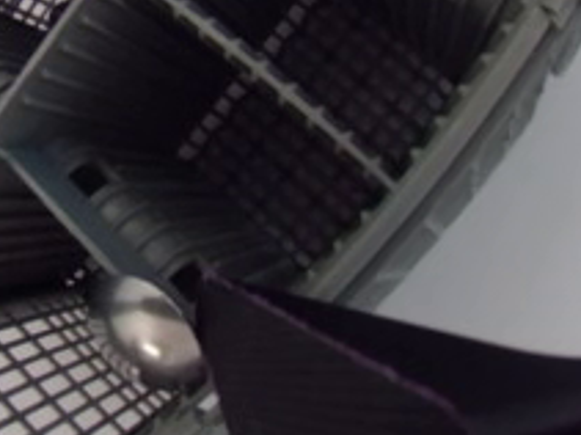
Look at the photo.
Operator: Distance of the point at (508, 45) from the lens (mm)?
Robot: 106 mm.
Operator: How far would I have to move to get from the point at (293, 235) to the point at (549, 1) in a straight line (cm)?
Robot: 13.6 cm.
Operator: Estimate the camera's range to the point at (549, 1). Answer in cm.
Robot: 10.3 cm.
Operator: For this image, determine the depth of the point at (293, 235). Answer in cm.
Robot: 22.2 cm.
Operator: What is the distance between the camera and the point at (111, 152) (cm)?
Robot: 16.0 cm.
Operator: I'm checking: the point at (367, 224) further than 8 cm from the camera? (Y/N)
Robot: Y.
